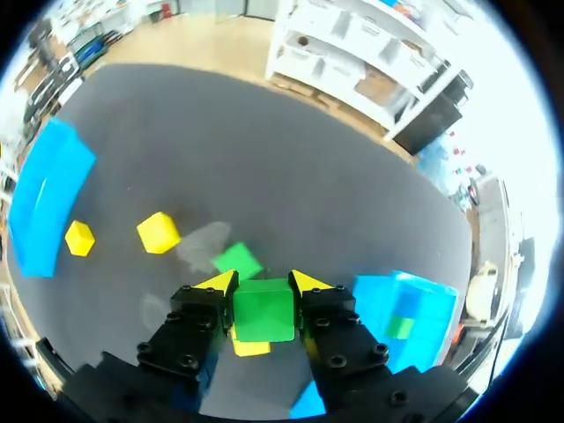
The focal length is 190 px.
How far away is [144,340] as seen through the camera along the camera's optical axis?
5.34 inches

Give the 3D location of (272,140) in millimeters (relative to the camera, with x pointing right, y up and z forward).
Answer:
(2, 83, 228)

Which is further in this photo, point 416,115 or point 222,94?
point 416,115

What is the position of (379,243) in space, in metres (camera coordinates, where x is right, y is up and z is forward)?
(0.140, -0.049, 0.208)

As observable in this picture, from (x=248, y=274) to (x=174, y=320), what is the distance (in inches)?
3.58

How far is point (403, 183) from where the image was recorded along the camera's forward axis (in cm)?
24.3

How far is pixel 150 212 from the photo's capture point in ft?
0.596

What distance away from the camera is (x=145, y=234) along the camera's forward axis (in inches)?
5.87

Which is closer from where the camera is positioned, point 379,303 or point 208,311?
point 208,311

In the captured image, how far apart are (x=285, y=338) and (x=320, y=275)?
0.104 metres

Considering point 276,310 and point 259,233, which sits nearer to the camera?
point 276,310

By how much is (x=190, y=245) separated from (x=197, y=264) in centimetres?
2.2

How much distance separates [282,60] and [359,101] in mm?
632

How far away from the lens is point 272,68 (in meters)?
1.125

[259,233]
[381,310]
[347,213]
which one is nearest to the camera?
[381,310]

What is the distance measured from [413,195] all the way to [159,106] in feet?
1.430

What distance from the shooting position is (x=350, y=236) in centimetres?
20.6

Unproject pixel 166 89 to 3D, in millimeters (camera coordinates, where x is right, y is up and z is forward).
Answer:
(-182, 202, 238)

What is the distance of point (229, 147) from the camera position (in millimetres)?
217

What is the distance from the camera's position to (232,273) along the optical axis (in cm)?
11.8

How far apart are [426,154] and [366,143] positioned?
145.1 centimetres

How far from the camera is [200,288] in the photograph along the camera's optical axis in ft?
0.303

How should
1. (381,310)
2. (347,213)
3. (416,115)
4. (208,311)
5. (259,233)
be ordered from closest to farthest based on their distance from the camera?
1. (208,311)
2. (381,310)
3. (259,233)
4. (347,213)
5. (416,115)
